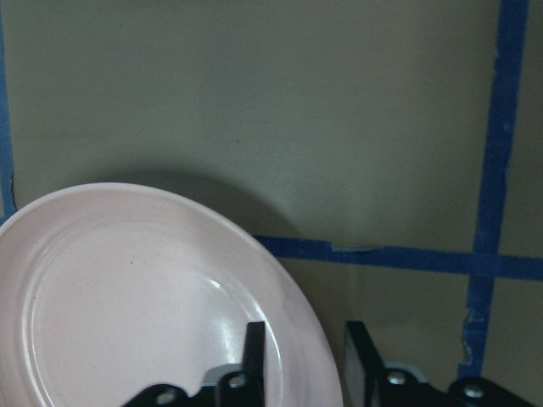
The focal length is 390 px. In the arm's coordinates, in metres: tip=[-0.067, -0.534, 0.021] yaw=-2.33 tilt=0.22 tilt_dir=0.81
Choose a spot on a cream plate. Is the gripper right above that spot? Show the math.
Cream plate: at (132, 288)
Going straight down, the gripper lands at: (309, 329)
Offset right in the image ≈ -0.094 m
Offset up in the image ≈ 0.010 m
Image right, in the arm's axes = (cos(yaw), sin(yaw)) = (cos(-2.33), sin(-2.33)) = (-0.688, -0.725)
Image up, in the arm's axes = (-sin(yaw), cos(yaw)) = (0.725, -0.688)
Move = offset right · image right + offset up · image up = -0.094 · (-0.688, -0.725) + 0.010 · (0.725, -0.688) = (0.072, 0.061) m
New position = tip + move = (-0.067, -0.534) + (0.072, 0.061) = (0.005, -0.473) m
Distance to move = √(0.072² + 0.061²) = 0.094 m
Lined up (within 0.02 m)? 0.094 ≥ 0.02, so no
